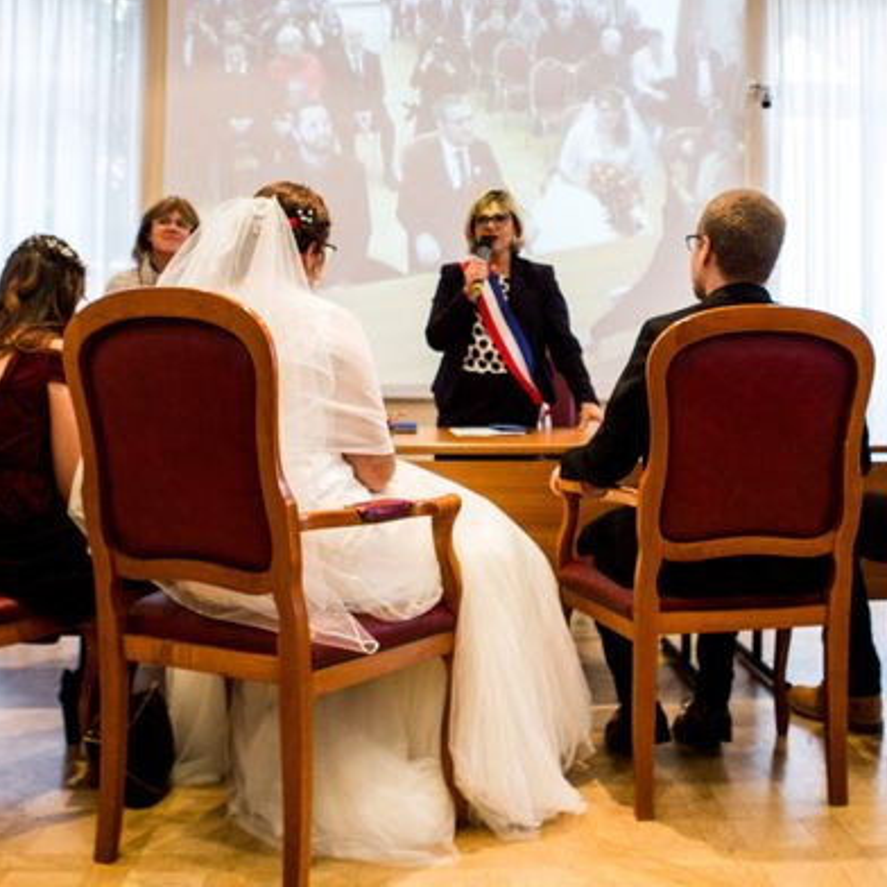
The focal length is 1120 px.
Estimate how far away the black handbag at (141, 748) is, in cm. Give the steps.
Endpoints: (135, 692), (135, 810)
Actual size ≈ 24.5 cm
Size in pixels = 810 - 692 = 118 px
Distance = focal length · actual size / size in pixels = 1120 · 24.5 / 118 = 232.5 cm
